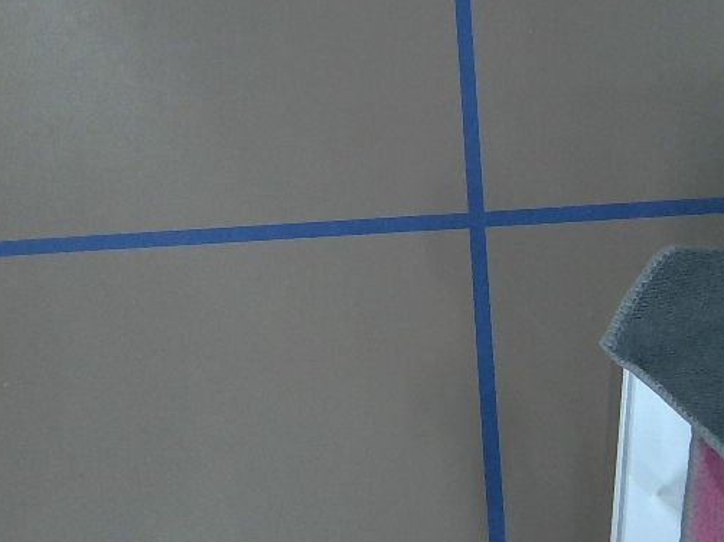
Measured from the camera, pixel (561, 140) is 0.419m away.
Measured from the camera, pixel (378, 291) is 0.425m away.
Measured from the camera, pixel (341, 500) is 0.417m away.
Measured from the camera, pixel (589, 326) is 0.408m away.
